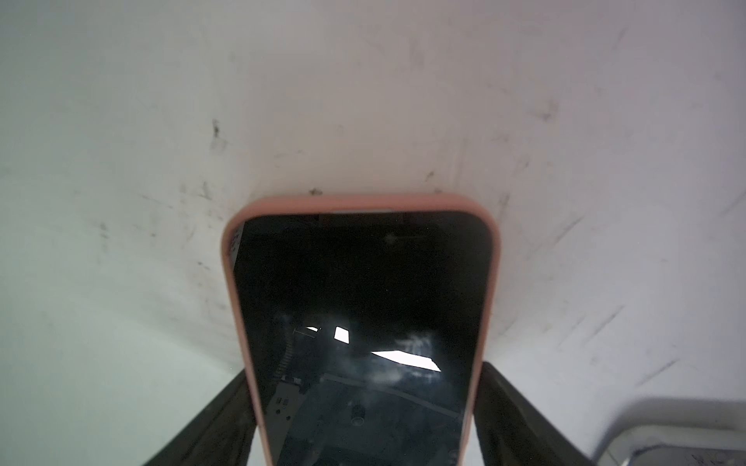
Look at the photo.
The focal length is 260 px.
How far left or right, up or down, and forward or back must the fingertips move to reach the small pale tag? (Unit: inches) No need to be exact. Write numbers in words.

left one inch; up two inches; back zero inches

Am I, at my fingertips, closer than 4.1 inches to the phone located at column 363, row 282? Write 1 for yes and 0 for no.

1

